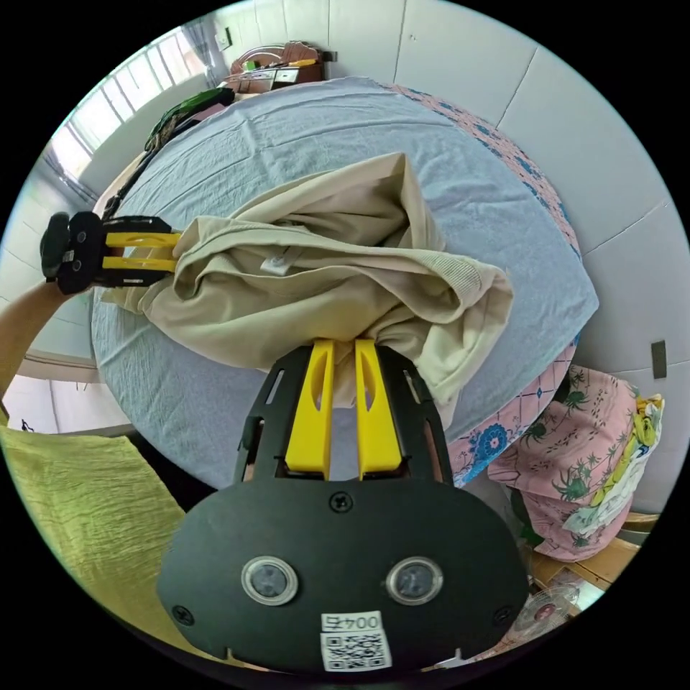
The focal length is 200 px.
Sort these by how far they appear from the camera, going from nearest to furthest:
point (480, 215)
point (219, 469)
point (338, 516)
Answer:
point (338, 516) → point (219, 469) → point (480, 215)

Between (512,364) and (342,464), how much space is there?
0.926 ft

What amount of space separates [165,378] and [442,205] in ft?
1.771

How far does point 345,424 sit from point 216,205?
1.452ft

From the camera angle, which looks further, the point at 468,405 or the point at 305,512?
the point at 468,405

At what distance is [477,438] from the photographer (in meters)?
0.231

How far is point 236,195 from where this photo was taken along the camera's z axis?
27.9cm

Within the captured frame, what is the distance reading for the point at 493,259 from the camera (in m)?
0.261

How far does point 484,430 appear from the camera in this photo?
23.2 cm

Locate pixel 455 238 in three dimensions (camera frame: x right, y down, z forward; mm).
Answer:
(176, -178, 265)

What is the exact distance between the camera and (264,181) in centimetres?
28.1

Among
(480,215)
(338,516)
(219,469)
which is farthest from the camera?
(480,215)

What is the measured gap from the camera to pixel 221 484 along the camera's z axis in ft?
0.717

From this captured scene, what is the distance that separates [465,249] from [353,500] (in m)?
0.350

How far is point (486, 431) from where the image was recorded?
0.761ft

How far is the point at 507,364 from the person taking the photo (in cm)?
24.0

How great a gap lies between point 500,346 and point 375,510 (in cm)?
30.2

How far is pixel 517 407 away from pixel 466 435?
10.5 cm

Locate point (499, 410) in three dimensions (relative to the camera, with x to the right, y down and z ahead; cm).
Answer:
(22.8, 8.9, 23.6)

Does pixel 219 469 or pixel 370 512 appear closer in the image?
pixel 370 512

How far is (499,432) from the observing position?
0.231m

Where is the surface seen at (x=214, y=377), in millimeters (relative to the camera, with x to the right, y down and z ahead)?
(-177, 38, 237)

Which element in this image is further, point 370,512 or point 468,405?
point 468,405
